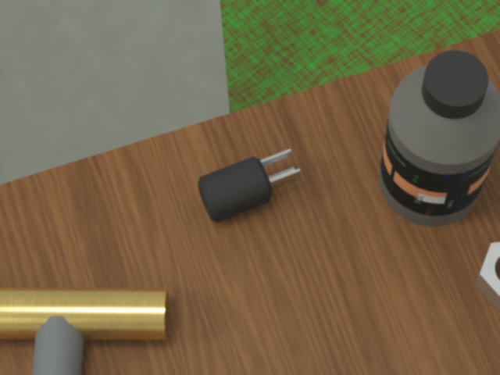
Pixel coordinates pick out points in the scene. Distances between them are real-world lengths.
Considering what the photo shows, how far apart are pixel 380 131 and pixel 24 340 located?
0.23 m

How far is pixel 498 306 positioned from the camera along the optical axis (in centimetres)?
65.2

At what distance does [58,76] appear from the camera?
105.3 cm

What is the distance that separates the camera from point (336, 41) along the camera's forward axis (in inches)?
65.48

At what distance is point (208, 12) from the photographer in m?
1.15

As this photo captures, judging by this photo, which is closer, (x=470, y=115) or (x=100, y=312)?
(x=470, y=115)

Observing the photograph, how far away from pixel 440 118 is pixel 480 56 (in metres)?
0.14

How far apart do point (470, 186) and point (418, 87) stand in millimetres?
67

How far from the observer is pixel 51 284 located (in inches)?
26.27

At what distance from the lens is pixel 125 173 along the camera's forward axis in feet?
2.27

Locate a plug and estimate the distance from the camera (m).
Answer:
(241, 186), 0.658 m

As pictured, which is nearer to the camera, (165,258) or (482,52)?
(165,258)

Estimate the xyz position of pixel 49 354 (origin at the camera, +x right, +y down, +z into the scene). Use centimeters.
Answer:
(-10.1, 8.4, 62.5)

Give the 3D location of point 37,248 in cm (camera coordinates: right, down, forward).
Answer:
(-11.6, 3.3, 67.6)

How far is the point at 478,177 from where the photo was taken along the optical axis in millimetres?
632

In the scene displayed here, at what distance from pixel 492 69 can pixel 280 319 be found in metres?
0.19

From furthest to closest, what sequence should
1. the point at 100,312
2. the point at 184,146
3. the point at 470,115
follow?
the point at 184,146, the point at 100,312, the point at 470,115

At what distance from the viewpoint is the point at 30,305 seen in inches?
25.00
